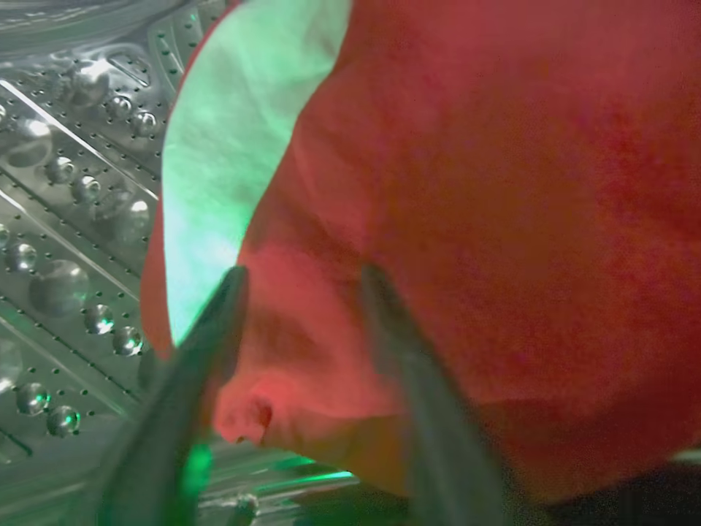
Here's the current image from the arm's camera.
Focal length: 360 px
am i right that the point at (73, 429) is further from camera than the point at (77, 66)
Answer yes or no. no
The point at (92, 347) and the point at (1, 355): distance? Just about 1.5in.
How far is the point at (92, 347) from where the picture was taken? Its depth is about 6.2in.
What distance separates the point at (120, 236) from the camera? I'd estimate 6.6in.
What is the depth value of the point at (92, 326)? Somewhere near 6.3in.
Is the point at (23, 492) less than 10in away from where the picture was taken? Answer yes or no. yes
